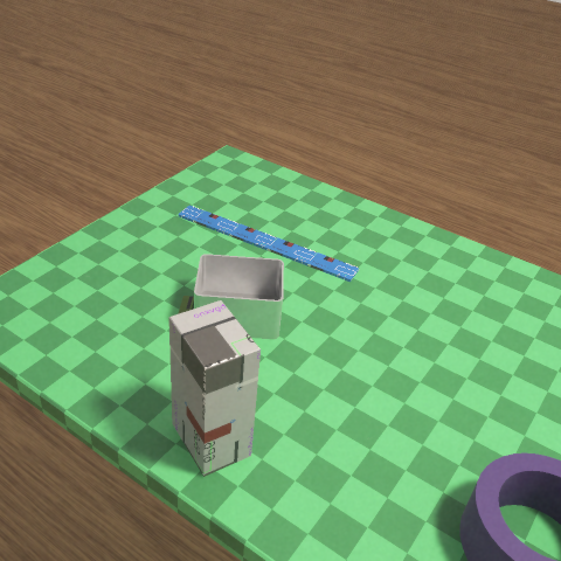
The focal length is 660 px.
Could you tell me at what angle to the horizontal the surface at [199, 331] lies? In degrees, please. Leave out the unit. 0
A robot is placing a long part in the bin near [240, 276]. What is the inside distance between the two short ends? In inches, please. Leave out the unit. 3.4
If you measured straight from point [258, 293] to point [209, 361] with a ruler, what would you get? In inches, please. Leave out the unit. 10.8
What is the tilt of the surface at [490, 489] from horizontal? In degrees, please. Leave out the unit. 0
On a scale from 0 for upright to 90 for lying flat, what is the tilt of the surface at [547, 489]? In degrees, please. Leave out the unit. 0
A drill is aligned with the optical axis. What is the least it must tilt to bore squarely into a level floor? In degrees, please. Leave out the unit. 52
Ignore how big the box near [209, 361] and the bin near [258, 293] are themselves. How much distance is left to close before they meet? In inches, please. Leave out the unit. 3.8
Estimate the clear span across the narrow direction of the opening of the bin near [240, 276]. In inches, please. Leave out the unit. 2.7
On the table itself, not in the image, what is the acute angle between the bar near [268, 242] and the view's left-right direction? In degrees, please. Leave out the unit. 28
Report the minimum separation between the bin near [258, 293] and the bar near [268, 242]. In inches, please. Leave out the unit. 2.8
